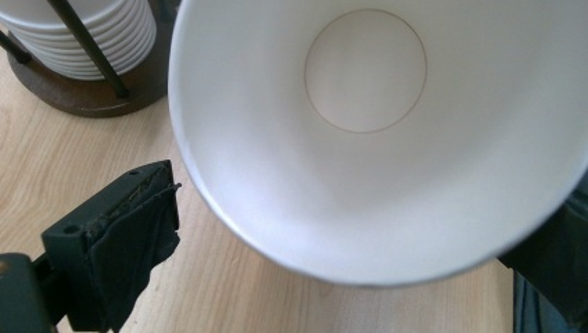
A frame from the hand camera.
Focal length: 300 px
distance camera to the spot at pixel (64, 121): 19.1 cm
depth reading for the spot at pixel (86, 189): 18.1 cm
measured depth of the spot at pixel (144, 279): 7.5 cm
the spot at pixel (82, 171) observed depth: 18.3 cm
